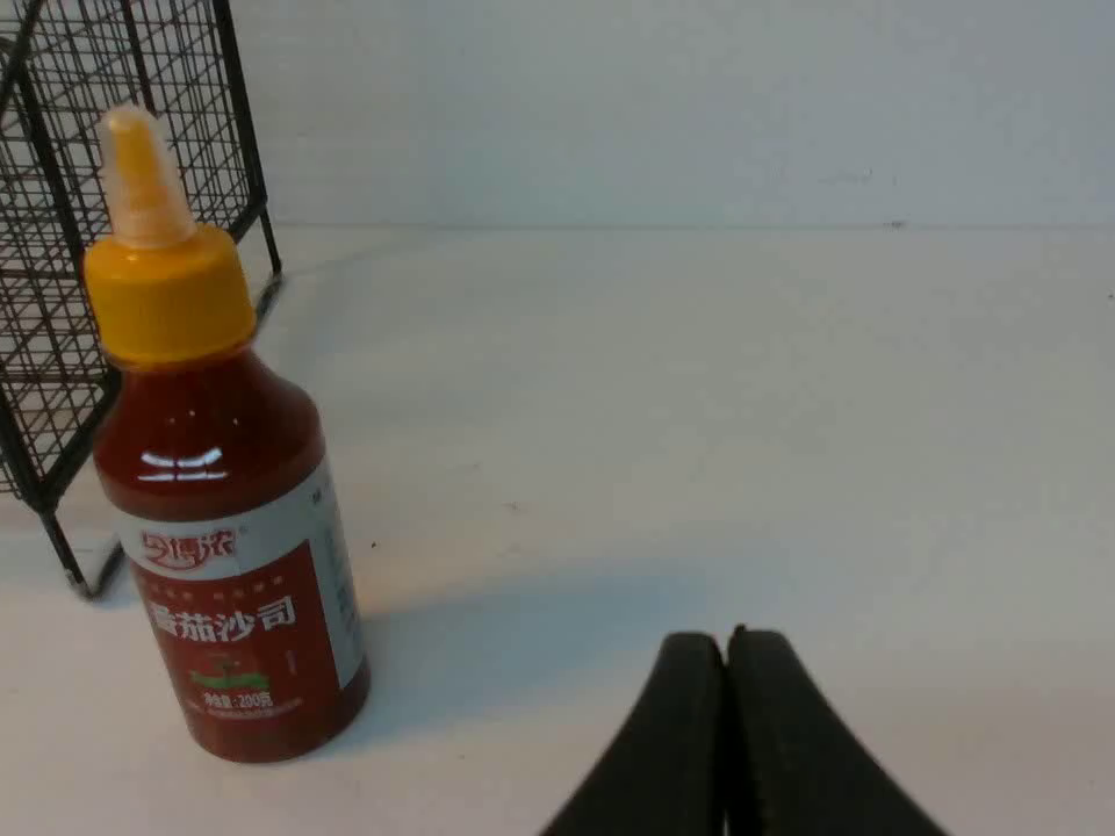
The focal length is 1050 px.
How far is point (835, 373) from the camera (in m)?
0.47
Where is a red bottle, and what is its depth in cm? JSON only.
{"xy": [211, 466], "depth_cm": 23.8}
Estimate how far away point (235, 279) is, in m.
0.24
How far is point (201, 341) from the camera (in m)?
0.23
